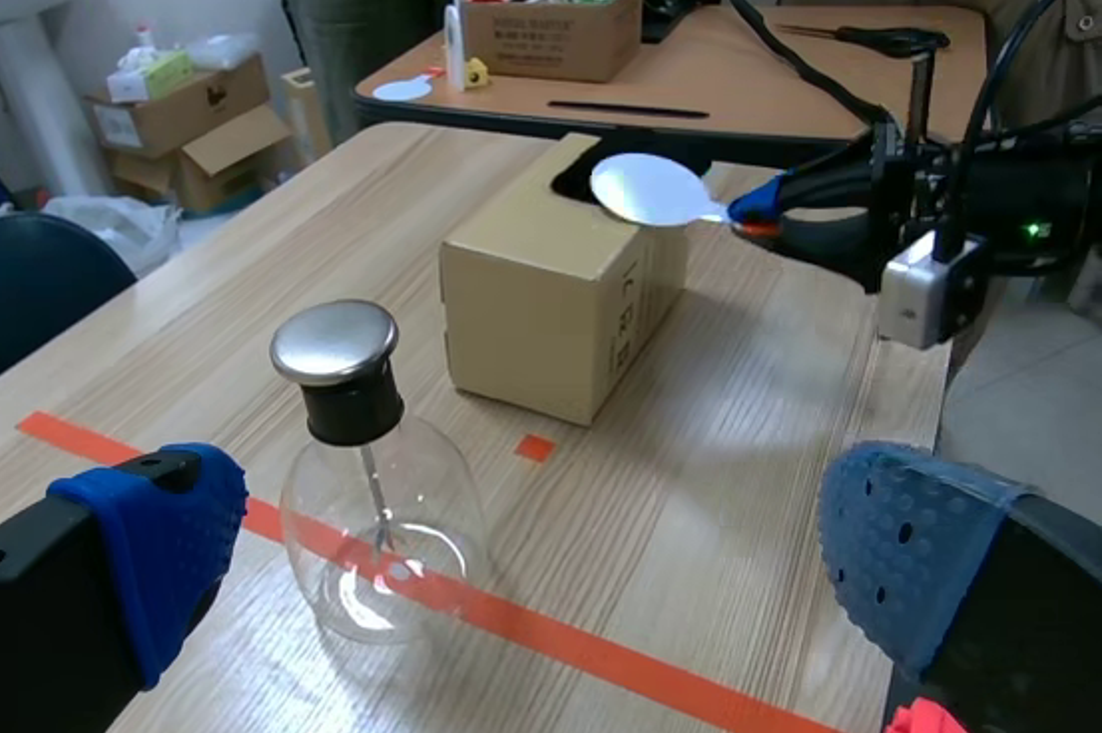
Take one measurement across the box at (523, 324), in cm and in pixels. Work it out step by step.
Physical size ≈ 14.6 cm
Opposite edges: (458, 387), (628, 224)
Size in pixels = √((628 - 458)² + (387 - 224)²) = 236 px
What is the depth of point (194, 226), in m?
2.25
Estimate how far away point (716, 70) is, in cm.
90.2
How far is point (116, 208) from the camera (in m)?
2.07
